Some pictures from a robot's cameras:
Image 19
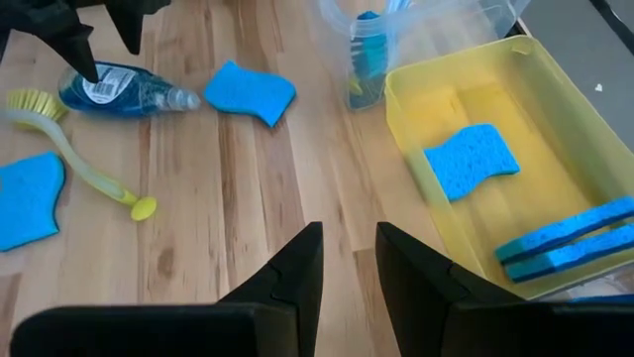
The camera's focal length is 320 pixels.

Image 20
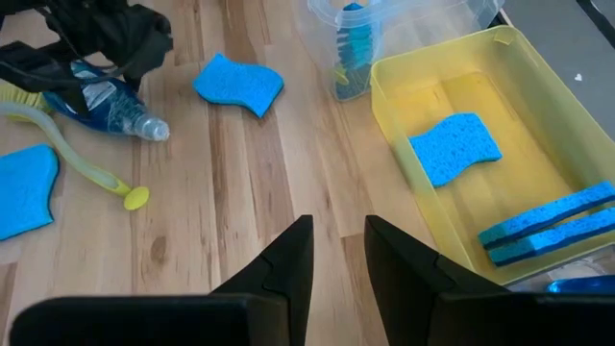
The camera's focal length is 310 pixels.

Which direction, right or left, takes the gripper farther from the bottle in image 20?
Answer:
right
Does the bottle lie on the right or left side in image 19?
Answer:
left
